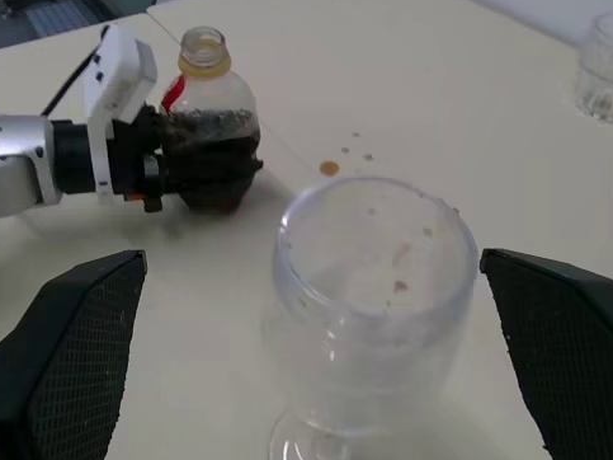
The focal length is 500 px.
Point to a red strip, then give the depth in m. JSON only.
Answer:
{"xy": [171, 93], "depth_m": 0.333}

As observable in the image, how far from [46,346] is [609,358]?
74 millimetres

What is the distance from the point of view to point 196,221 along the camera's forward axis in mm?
378

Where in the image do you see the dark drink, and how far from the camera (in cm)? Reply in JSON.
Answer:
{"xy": [216, 151], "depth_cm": 34.5}

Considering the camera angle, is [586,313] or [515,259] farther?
[515,259]

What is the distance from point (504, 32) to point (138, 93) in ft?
1.549

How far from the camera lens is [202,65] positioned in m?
0.316

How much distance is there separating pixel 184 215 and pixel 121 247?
5.3 centimetres

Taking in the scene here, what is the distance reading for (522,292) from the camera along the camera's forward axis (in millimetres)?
92

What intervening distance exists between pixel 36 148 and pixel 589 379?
0.318 m

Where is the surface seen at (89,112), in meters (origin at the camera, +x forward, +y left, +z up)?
(0.295, 0.133, 0.072)

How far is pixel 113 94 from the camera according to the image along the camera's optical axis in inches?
11.40

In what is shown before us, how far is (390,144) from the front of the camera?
0.446 metres

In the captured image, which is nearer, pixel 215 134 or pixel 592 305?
pixel 592 305

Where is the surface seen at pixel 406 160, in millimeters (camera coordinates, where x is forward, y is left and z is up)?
(430, -84, 59)

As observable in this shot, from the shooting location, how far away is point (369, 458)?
270 mm

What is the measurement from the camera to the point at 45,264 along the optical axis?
1.143 feet

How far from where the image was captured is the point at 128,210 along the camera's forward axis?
38.5 cm

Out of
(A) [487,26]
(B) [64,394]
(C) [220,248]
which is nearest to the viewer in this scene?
(B) [64,394]
